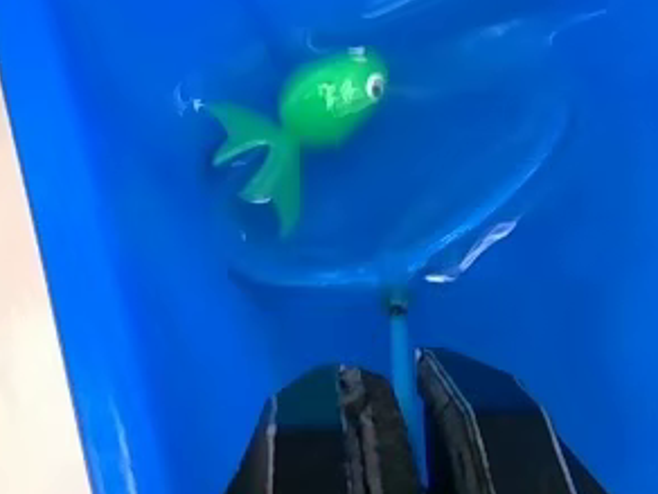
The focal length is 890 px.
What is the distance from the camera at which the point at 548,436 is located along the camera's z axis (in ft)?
0.232

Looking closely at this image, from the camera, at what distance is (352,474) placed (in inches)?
2.68

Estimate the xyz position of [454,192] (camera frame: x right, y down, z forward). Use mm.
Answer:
(25, -11, 177)

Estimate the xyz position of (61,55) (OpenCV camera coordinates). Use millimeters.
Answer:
(-48, -34, 160)

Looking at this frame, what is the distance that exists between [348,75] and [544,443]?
0.132m

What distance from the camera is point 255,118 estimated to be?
0.643 feet

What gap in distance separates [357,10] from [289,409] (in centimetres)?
14.0

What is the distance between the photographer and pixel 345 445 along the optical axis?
7.1cm

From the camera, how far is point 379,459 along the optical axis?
71mm

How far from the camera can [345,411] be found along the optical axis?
7.6cm

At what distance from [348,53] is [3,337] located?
0.111m

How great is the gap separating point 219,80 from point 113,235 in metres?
0.068

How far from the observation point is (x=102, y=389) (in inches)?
4.80

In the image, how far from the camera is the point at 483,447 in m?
0.069

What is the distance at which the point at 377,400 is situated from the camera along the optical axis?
0.257 ft

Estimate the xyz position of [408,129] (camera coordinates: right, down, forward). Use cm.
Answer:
(1.7, -2.5, 18.9)
